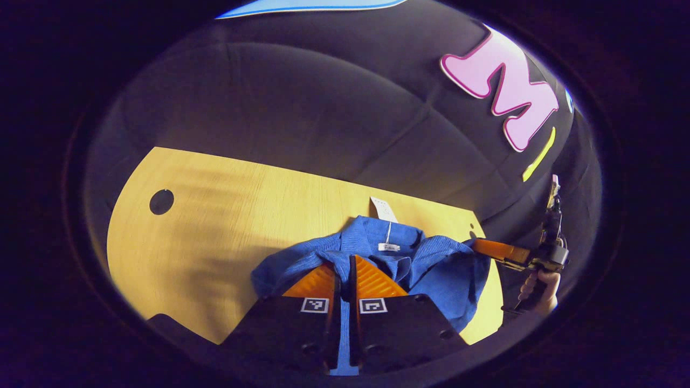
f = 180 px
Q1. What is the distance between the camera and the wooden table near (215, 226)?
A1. around 212 mm

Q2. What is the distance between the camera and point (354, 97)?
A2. around 204 mm

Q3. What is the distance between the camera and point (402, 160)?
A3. around 337 mm

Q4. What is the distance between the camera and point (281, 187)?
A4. around 323 mm

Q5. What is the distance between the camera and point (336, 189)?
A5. around 380 mm

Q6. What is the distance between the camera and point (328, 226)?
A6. around 307 mm

